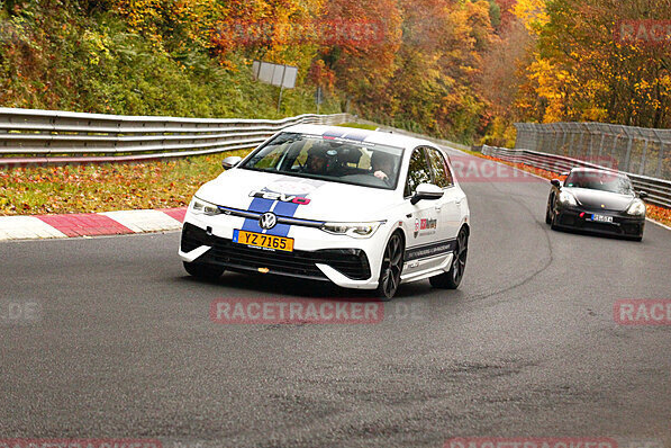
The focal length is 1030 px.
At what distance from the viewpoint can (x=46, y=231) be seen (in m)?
12.2

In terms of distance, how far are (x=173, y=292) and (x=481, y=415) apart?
395 cm

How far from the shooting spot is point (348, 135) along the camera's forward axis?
10.9m

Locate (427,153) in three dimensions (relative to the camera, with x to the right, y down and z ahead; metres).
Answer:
(1.03, -0.79, 11.51)

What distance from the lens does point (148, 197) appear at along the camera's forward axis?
685 inches

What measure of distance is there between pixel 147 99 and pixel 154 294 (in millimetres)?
19136

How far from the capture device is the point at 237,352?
6969mm

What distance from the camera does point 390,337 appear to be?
8173mm

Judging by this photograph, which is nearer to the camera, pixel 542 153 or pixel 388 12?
pixel 542 153

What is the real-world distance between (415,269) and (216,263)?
2.23 m

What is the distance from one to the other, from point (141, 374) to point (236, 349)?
1.10 m

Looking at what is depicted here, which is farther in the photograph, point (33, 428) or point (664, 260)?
point (664, 260)

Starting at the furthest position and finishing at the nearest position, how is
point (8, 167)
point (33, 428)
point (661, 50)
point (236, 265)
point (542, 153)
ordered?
point (542, 153) → point (661, 50) → point (8, 167) → point (236, 265) → point (33, 428)

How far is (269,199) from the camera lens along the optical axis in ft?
30.8

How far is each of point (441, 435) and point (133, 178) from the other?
47.4 ft

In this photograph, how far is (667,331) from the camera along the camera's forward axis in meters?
10.3

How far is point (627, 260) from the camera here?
1737 centimetres

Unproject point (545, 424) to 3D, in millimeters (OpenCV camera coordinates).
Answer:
(1209, 1154, 5955)

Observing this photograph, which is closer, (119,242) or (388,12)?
(119,242)

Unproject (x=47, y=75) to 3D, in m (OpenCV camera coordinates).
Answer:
(-6.22, -3.19, 22.03)

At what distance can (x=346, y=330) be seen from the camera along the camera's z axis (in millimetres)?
8253

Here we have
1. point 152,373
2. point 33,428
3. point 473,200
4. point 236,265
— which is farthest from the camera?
point 473,200

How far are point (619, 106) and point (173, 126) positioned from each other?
38.3 m
